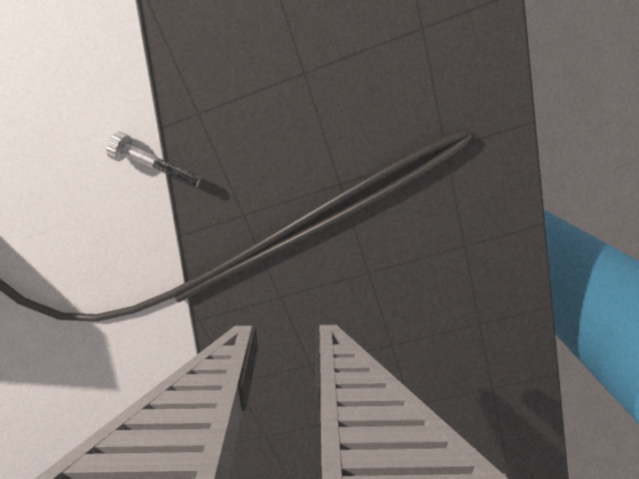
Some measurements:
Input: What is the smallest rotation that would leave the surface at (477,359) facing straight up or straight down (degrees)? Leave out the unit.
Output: 0
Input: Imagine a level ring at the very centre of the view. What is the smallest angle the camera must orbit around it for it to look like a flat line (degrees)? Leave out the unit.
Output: 67
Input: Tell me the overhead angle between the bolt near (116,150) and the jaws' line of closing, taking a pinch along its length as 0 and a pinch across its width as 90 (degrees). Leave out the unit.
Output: 25
